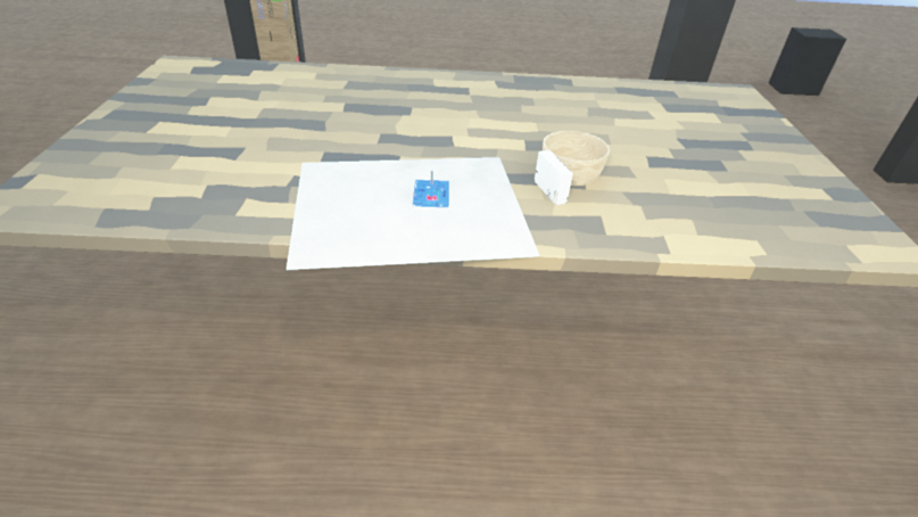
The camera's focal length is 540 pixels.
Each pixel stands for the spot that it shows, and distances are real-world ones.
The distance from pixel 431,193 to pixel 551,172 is 8.2 inches.
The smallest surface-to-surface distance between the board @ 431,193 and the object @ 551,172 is 6.2 inches.
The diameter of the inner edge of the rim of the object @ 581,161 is 4.5 inches.
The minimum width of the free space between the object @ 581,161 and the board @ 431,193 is 7.2 inches.
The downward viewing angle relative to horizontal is 39°.
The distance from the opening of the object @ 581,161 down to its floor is 1.8 inches.
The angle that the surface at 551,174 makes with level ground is 89°.
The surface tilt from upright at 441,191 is 89°.
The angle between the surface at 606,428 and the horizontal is 0°.
